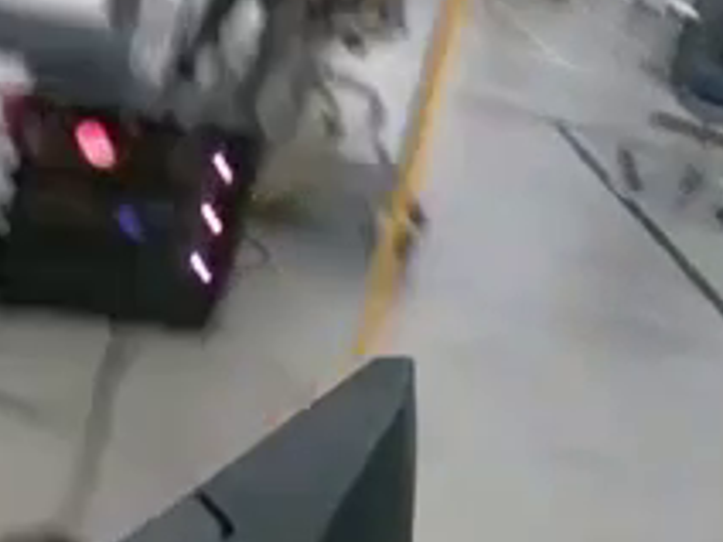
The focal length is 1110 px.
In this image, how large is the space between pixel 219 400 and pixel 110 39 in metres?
0.789

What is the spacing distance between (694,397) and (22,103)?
1.681 meters

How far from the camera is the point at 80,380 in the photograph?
2130 mm

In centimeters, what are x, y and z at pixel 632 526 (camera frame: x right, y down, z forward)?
(52.6, 49.1, 210.0)

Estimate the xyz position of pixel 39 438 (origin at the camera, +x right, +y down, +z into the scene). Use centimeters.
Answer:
(-53.4, 27.8, 193.8)

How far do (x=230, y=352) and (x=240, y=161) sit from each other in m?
0.400

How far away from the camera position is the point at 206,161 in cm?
229.2

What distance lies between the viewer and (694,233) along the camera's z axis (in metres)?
3.896

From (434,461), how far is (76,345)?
2.410ft

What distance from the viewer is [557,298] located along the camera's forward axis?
120.96 inches

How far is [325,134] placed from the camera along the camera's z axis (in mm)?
3417

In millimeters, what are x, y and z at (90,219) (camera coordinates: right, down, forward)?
(-539, -107, 2296)

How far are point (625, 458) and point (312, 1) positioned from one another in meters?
1.409

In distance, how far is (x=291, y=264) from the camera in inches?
111.74

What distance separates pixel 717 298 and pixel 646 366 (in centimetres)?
71.3

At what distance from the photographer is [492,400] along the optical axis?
2.443 m

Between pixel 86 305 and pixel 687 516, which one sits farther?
pixel 86 305

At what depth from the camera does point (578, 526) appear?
2060 millimetres

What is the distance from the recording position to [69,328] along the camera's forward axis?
2295mm
